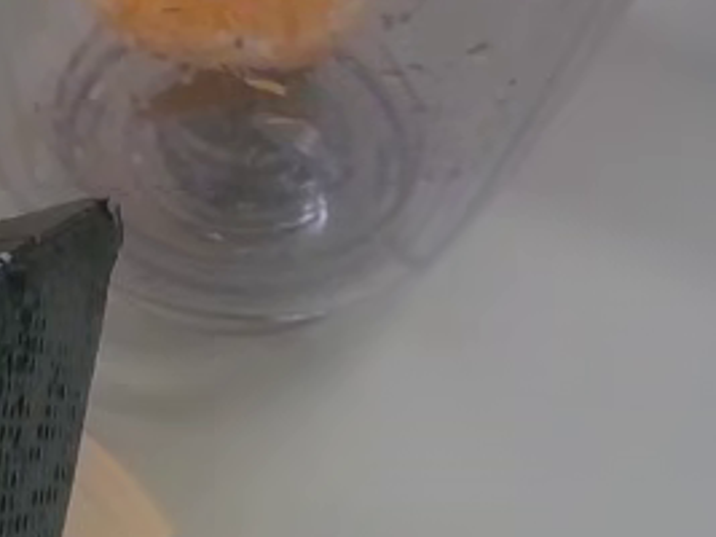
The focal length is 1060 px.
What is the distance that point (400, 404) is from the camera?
193mm

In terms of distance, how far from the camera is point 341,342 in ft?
0.646

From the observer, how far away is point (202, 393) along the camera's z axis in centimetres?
18.6

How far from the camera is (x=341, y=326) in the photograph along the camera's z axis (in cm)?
19.9

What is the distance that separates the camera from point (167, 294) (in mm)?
194

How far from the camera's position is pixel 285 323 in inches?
7.73

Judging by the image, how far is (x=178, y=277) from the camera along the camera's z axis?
0.642 feet

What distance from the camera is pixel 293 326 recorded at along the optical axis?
0.644ft
